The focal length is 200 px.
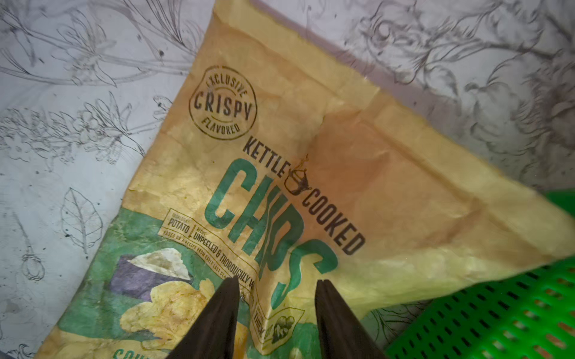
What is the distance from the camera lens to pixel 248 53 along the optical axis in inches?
5.19

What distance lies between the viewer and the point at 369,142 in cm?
11.4

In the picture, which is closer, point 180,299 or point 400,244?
point 400,244

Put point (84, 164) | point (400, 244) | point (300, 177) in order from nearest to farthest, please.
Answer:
point (400, 244)
point (300, 177)
point (84, 164)

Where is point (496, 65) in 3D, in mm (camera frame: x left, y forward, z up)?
(-150, 138, 71)

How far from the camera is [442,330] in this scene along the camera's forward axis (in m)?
0.135

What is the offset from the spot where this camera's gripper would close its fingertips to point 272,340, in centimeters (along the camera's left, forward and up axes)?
(0.4, 2.9, -4.5)

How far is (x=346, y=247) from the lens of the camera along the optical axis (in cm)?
10.4

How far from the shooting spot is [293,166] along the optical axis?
0.459ft

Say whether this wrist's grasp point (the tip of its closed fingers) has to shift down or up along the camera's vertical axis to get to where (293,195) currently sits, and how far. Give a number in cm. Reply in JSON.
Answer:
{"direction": "up", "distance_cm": 3.9}

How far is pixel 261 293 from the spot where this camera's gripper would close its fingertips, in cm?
3.5

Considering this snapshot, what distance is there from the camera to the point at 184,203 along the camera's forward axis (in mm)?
147

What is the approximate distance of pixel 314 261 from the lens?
0.111 metres

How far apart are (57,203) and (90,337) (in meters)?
0.097

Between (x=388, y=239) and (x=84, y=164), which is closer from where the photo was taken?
(x=388, y=239)

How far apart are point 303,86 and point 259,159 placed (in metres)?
0.055

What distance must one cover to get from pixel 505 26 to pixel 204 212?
0.780ft

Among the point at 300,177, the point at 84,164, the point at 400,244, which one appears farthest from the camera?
the point at 84,164

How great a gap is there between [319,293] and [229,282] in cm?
3.9

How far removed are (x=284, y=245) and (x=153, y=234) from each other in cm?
9.9

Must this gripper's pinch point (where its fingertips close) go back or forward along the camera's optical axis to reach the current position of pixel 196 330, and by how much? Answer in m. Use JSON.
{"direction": "back", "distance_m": 0.037}

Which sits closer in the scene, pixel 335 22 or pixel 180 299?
pixel 335 22

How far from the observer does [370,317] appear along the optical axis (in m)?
0.165

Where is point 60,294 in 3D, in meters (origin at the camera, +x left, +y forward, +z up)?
(0.181, 0.167, -0.093)

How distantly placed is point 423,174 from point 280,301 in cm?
10.4

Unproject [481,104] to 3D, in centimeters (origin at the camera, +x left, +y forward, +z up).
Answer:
(-14.4, 14.2, 4.7)

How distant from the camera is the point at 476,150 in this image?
14.6 centimetres
